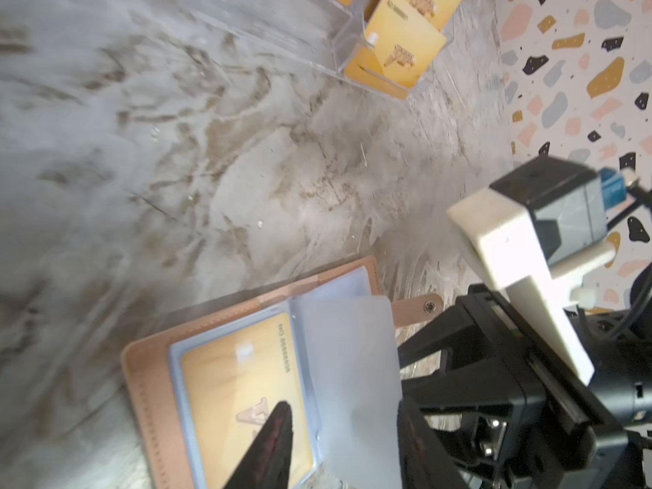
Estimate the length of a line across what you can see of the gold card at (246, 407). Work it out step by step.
Actual span ≈ 5.7 cm
Endpoints: (192, 418), (302, 397)
Apparent span = sqrt((302 - 192)^2 + (418 - 397)^2) = 112 px
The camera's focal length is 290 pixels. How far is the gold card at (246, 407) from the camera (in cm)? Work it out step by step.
Depth = focal length * actual span / apparent span = 290 * 5.7 / 112 = 14.8 cm
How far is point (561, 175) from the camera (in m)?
0.101
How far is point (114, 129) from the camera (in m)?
0.114
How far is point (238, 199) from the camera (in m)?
0.149
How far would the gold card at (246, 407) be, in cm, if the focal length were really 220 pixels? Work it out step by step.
Depth = focal length * actual span / apparent span = 220 * 5.7 / 112 = 11.2 cm
